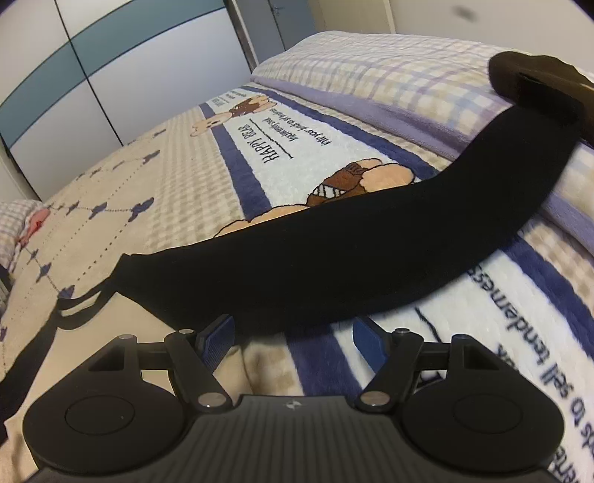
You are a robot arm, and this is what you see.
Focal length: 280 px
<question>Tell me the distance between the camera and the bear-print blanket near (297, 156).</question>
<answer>376 mm</answer>
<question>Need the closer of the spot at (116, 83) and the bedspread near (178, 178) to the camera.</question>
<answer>The bedspread near (178, 178)</answer>
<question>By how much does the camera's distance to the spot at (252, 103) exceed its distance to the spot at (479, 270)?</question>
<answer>507 mm</answer>
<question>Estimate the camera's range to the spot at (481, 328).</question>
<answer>148 mm</answer>
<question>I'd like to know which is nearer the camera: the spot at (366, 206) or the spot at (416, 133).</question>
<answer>The spot at (366, 206)</answer>
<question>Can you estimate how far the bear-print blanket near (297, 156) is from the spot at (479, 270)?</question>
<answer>284 mm</answer>
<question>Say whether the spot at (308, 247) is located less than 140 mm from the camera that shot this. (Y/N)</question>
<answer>N</answer>
